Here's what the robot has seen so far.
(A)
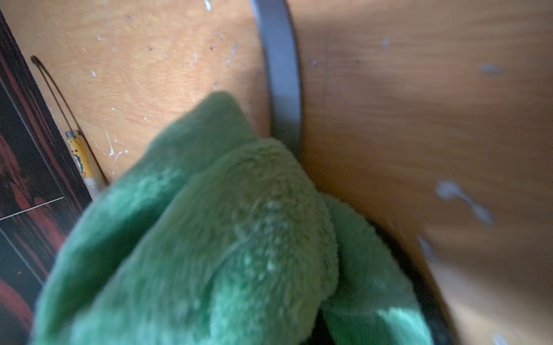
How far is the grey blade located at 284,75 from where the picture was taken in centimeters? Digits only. 8.1
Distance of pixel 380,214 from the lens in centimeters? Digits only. 7.9
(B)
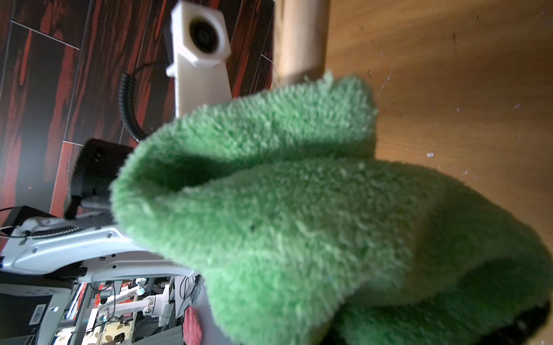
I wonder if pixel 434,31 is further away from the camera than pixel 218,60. Yes.
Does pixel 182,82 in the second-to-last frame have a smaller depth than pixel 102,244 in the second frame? Yes.
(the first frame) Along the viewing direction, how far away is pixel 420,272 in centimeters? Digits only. 7.8
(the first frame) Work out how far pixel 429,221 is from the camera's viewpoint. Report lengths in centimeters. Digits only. 7.0
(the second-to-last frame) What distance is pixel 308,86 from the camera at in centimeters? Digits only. 7.8
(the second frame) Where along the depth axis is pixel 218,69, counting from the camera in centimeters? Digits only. 13.3
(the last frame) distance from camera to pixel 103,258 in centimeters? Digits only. 31.1
